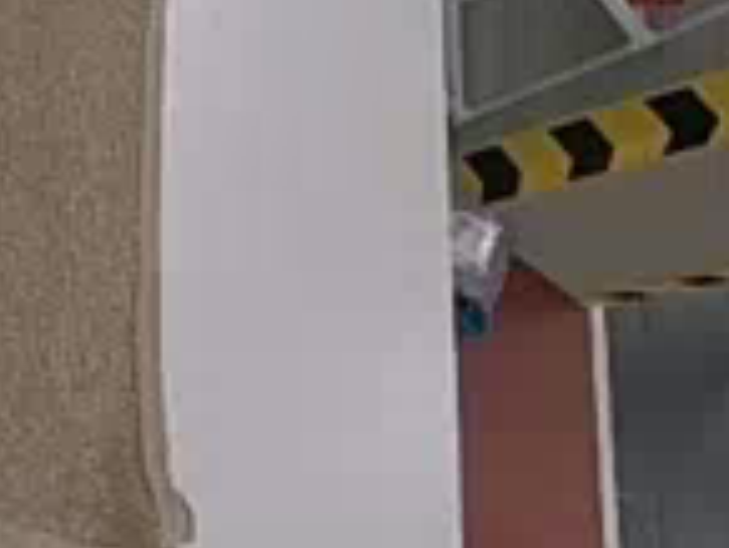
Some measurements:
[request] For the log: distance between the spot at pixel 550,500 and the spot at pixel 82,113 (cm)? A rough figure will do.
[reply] About 246 cm apart.
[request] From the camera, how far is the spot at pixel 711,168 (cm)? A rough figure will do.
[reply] About 232 cm.
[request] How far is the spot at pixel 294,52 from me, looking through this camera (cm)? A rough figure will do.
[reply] Roughly 41 cm from the viewpoint.
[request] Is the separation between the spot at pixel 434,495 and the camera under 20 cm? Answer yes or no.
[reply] no
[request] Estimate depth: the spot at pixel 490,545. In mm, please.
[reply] I'd say 2304 mm.
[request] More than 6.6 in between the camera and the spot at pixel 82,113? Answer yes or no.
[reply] yes
